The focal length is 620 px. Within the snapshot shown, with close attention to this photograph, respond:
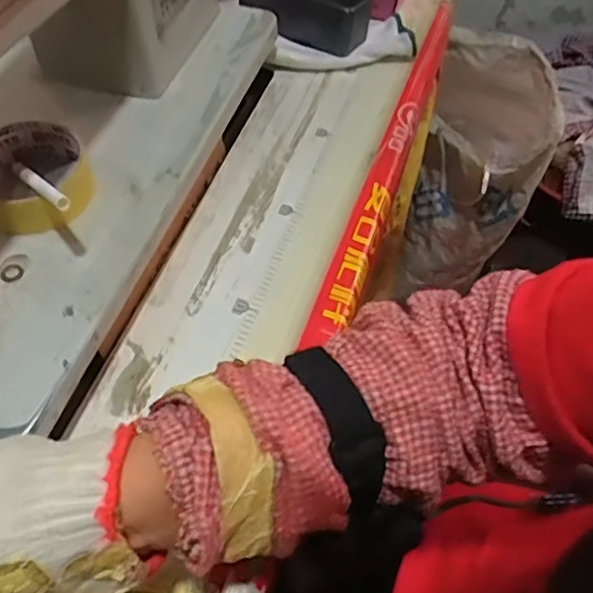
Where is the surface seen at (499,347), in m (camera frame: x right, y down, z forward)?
(0.096, 0.024, 0.292)

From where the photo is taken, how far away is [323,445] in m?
0.27

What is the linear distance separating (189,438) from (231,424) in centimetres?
1.9

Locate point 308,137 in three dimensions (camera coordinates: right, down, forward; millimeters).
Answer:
(10, -142, 551)

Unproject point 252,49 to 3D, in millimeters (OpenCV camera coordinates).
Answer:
(-39, -217, 542)

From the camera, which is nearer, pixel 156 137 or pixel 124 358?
pixel 124 358

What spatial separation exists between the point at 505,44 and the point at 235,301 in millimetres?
572

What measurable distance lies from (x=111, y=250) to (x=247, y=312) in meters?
0.10

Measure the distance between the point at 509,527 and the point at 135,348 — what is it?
28.7 centimetres

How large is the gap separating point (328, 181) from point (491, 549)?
31.3 cm

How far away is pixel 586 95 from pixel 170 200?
0.85 m

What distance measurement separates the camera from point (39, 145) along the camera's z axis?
0.44m

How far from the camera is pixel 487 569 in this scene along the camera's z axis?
417mm

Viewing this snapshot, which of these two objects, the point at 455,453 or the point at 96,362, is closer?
the point at 455,453

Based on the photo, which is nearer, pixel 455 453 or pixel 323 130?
pixel 455 453

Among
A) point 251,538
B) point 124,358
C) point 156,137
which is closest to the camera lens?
point 251,538

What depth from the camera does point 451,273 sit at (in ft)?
3.30

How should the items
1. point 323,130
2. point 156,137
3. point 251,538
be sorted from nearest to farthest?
point 251,538
point 156,137
point 323,130

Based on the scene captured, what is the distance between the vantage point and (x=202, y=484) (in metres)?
0.24

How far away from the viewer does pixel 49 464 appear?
0.24 metres

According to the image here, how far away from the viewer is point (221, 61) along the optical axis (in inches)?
20.77

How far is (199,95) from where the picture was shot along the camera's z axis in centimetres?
49.7

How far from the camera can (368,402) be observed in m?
0.28
